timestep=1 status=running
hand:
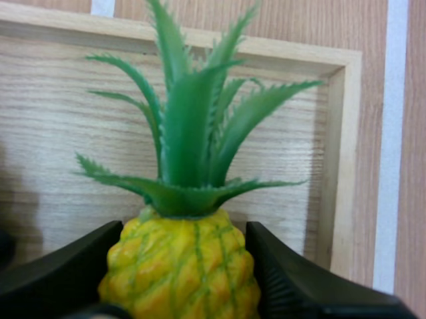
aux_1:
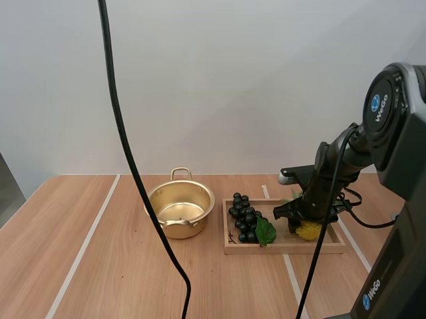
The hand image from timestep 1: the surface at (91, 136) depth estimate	13 cm
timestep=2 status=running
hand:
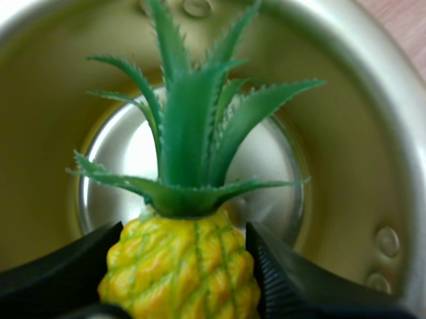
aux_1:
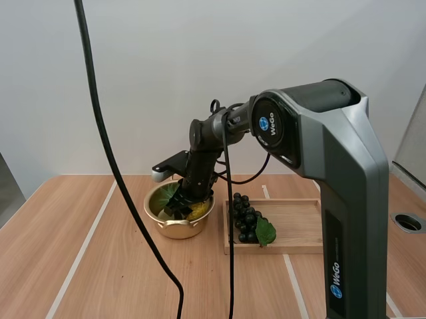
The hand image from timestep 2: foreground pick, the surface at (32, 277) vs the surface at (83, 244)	The surface at (32, 277)
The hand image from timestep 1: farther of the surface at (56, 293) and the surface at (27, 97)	The surface at (27, 97)
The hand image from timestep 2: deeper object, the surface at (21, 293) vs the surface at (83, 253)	The surface at (83, 253)
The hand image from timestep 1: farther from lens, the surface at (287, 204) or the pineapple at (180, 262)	The surface at (287, 204)
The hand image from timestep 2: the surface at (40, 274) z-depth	7 cm
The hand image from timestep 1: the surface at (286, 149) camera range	13 cm
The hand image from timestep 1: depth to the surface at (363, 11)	15 cm
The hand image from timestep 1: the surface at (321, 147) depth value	13 cm
